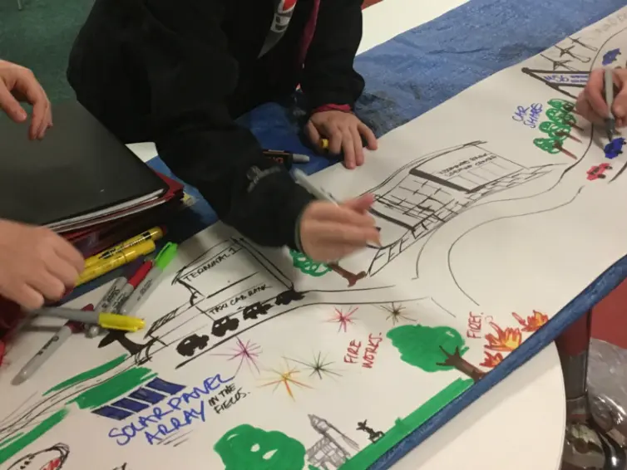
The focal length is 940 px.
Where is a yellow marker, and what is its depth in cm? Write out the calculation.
Position in the image: (93, 318)
Edge pixels: (31, 310), (145, 325)
Size in the image = √((145 − 31)² + (325 − 310)²) = 115 px
True size ≈ 13.4 cm
Depth = focal length × true size ÷ size in the image = 940 × 13.4 ÷ 115 = 109.5 cm
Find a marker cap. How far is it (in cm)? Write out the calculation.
Position in the image: (120, 322)
Edge pixels: (98, 320), (145, 325)
Size in the image = √((145 − 98)² + (325 − 320)²) = 47 px
True size ≈ 5.5 cm
Depth = focal length × true size ÷ size in the image = 940 × 5.5 ÷ 47 = 110.0 cm
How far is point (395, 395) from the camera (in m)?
1.01
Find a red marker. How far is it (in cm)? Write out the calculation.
Position in the image: (130, 286)
Edge pixels: (111, 311), (151, 260)
Size in the image = √((151 − 111)² + (311 − 260)²) = 65 px
True size ≈ 8.0 cm
Depth = focal length × true size ÷ size in the image = 940 × 8.0 ÷ 65 = 115.7 cm
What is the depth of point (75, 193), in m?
1.18
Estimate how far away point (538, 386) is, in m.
1.05
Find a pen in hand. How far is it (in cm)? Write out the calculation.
Position in the image: (609, 103)
Edge pixels: (608, 68), (610, 140)
Size in the image = √((610 − 608)² + (140 − 68)²) = 72 px
True size ≈ 10.8 cm
Depth = focal length × true size ÷ size in the image = 940 × 10.8 ÷ 72 = 141.0 cm
